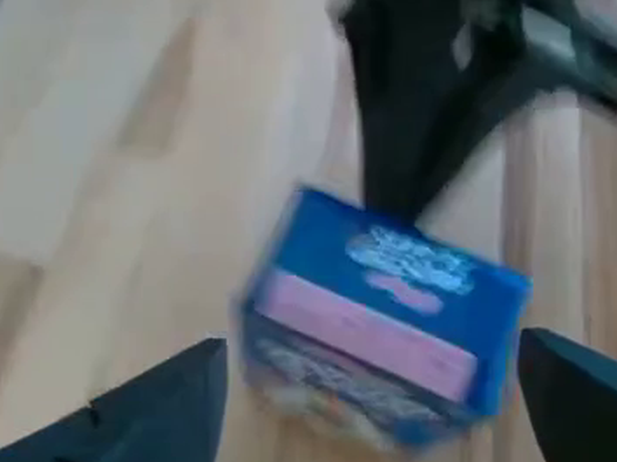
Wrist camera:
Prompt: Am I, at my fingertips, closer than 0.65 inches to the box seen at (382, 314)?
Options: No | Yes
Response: No

